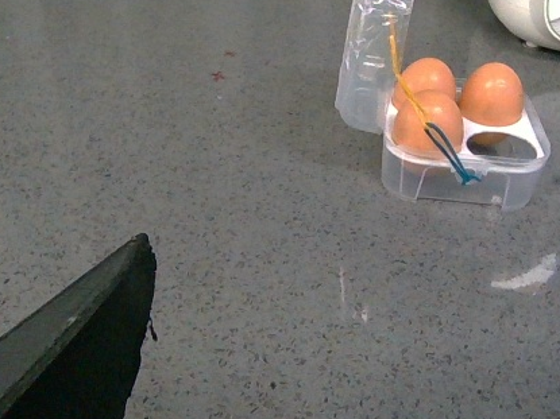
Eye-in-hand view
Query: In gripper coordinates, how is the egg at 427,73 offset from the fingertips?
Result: Right by 5.7 centimeters, down by 6.7 centimeters, forward by 24.7 centimeters.
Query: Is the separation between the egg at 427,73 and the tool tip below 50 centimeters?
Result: Yes.
